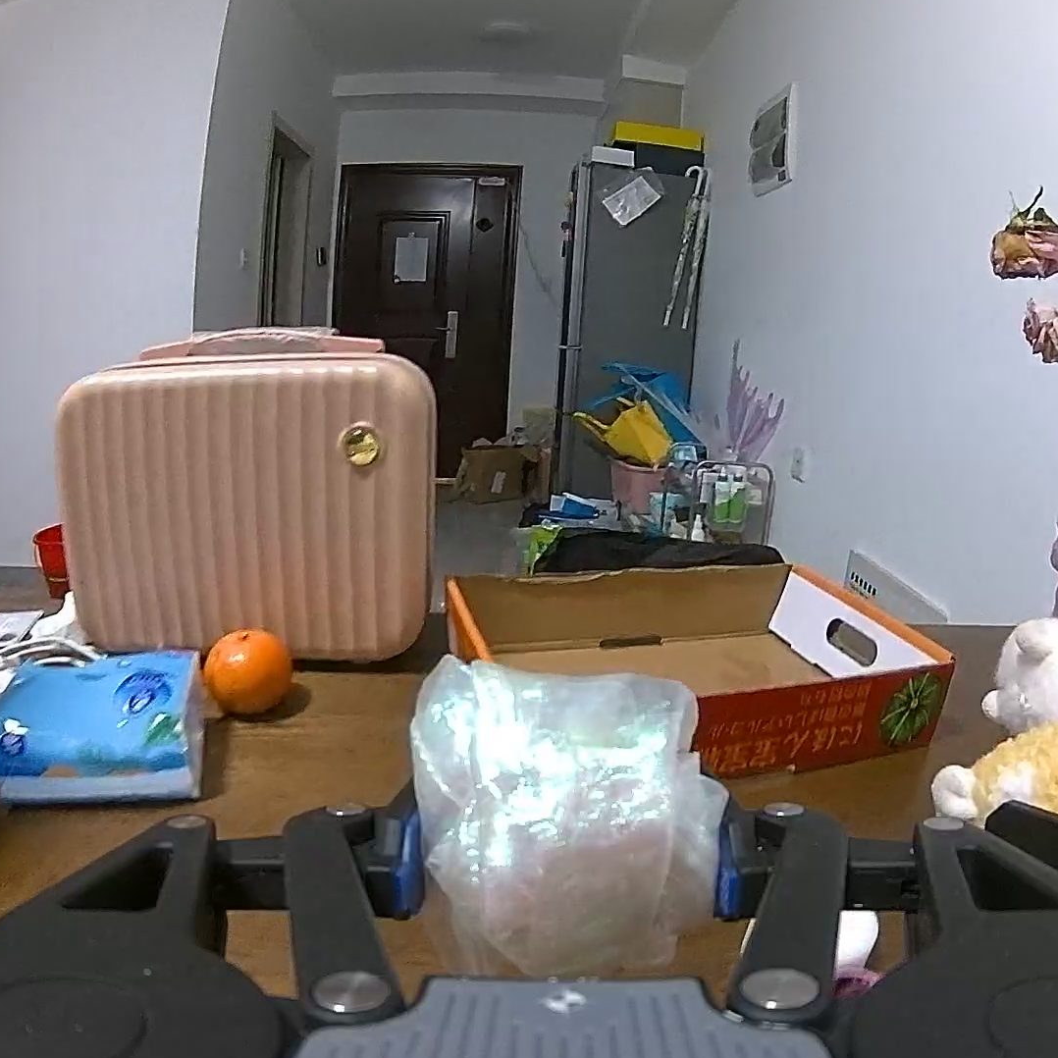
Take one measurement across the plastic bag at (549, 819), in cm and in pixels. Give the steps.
Physical size ~ 4.6 cm
Endpoints: (420, 813), (717, 827)
Size in the image = sqrt((717 - 420)**2 + (827 - 813)**2) = 297 px
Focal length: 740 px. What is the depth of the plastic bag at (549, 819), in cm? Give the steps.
Distance from the camera = focal length * physical size / size in the image = 740 * 4.6 / 297 = 11.5 cm
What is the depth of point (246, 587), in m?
0.516
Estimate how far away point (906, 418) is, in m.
1.419
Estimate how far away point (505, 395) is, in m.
4.691
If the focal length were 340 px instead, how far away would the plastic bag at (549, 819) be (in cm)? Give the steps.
Distance from the camera = focal length * physical size / size in the image = 340 * 4.6 / 297 = 5.3 cm
